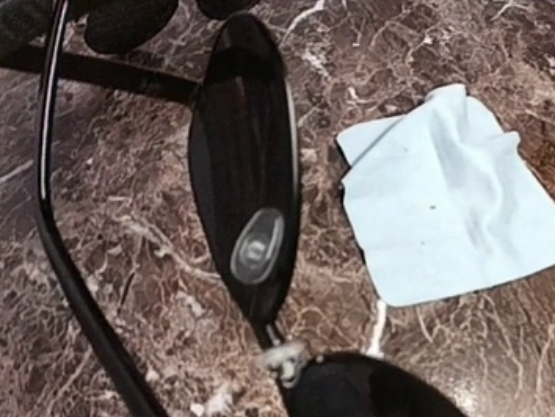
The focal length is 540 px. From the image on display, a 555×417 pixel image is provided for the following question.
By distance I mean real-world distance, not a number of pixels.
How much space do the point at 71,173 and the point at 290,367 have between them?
231mm

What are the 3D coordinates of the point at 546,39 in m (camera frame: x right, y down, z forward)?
(0.223, -0.150, 0.405)

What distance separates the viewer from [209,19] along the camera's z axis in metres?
0.364

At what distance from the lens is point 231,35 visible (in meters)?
0.107

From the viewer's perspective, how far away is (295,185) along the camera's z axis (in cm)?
8.9

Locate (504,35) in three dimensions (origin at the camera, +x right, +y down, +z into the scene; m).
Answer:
(0.179, -0.145, 0.396)

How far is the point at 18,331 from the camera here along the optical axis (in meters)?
0.224

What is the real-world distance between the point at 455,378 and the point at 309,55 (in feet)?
0.738

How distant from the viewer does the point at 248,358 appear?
22.6 centimetres

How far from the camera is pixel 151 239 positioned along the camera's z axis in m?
0.257

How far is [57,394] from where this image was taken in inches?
8.23

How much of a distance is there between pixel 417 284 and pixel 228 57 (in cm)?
17.9

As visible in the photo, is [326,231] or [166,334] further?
[326,231]

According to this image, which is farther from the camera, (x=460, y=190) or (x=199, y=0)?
(x=199, y=0)

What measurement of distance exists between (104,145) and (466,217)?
0.202m

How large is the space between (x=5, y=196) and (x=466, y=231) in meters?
0.247

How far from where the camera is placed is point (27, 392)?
20.8 cm

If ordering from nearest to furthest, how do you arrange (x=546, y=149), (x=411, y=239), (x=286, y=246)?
(x=286, y=246), (x=411, y=239), (x=546, y=149)

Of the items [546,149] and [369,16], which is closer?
[546,149]

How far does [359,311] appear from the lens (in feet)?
0.800

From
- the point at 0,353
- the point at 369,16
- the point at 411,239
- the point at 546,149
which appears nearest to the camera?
the point at 0,353

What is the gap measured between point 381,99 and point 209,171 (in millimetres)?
240

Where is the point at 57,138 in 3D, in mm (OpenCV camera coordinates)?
(-126, -42, 290)
